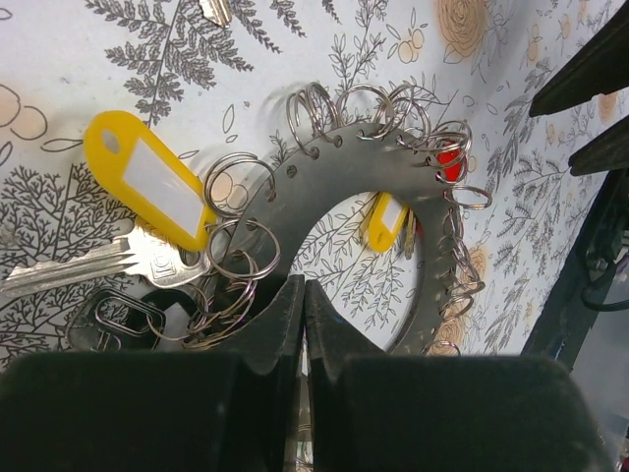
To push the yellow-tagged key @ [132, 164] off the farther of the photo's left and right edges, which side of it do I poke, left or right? Left.
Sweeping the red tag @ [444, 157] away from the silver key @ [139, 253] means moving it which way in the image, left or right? Right.
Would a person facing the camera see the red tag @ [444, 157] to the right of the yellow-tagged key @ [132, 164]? No.
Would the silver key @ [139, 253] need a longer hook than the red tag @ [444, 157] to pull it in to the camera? No.
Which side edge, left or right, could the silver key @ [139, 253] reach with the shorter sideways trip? Left.
